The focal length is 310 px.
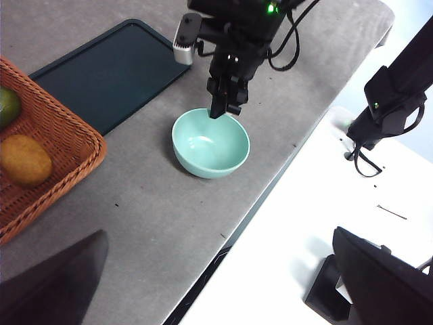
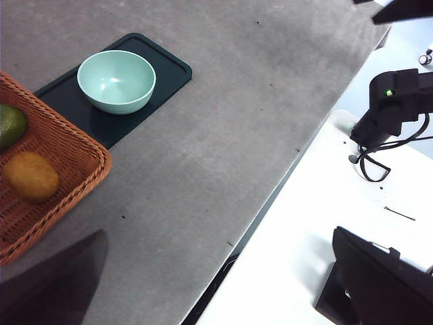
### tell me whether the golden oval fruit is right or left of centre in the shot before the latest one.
left

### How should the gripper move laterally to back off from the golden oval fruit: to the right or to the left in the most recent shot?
right

